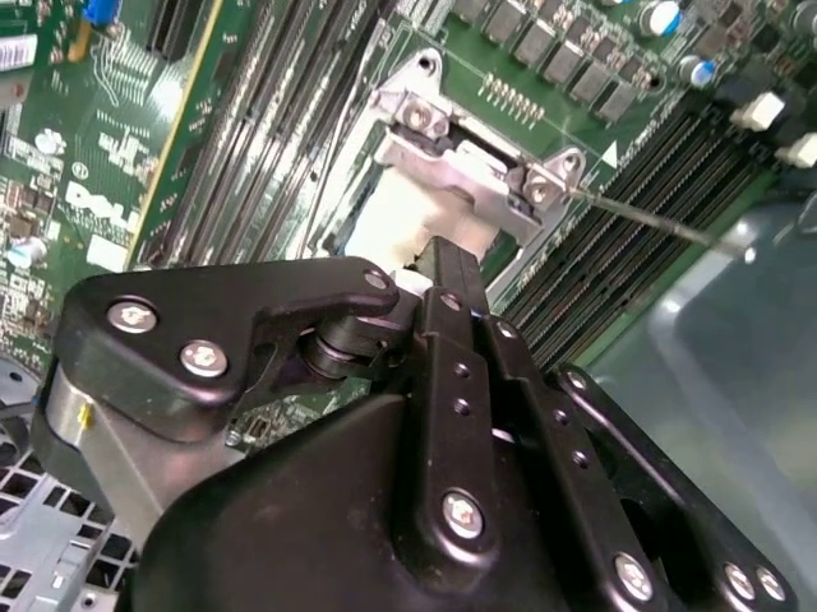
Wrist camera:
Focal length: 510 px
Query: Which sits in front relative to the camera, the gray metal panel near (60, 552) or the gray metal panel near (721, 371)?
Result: The gray metal panel near (721, 371), I think.
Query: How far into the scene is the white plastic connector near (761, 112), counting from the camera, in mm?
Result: I'd say 139 millimeters.
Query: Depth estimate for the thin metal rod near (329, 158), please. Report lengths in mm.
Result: Around 164 millimeters.
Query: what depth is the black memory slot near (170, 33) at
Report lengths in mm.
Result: It's 138 millimeters away.
